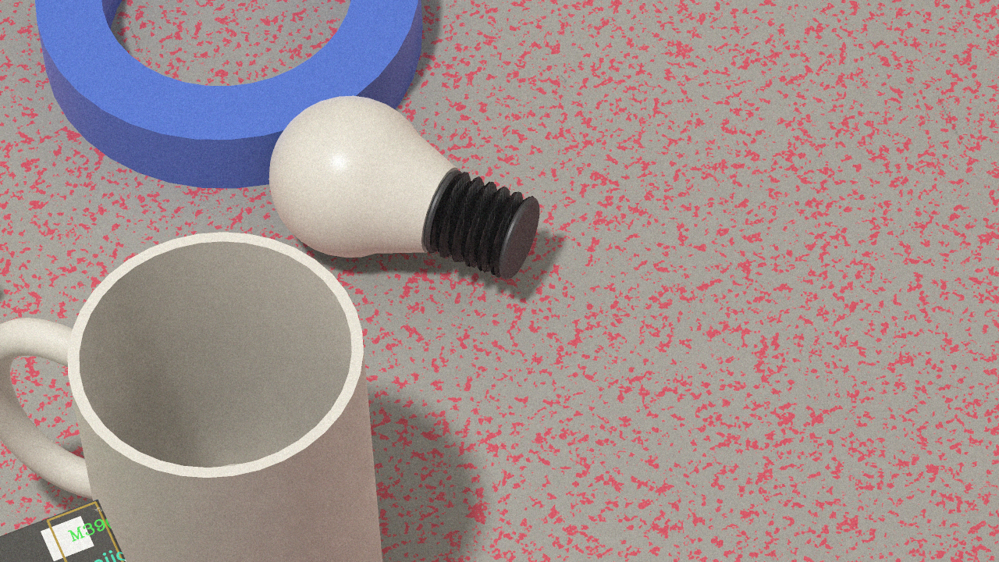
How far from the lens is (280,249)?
3.418 ft

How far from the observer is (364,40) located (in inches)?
46.96

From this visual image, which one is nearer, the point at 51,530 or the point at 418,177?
the point at 51,530

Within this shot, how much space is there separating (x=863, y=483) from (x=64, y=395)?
230 millimetres

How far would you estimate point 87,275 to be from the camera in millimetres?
1175

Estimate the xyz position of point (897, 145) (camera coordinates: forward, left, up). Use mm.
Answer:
(1196, -119, 40)

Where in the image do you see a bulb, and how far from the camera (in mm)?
[391, 191], 1143 mm

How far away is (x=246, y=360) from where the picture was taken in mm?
1089

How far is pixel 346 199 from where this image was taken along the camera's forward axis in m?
1.142

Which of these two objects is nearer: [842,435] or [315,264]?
[315,264]

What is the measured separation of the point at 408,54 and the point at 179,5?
8.0 centimetres

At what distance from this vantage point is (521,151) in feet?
3.930

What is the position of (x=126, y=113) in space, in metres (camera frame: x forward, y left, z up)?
(1.179, 0.110, 0.049)

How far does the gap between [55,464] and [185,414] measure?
0.126 feet

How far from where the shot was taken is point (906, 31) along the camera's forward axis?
4.005ft

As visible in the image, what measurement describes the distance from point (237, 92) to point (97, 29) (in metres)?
0.050

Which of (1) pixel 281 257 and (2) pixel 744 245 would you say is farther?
(2) pixel 744 245

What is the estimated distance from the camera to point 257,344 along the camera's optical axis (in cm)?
108.2
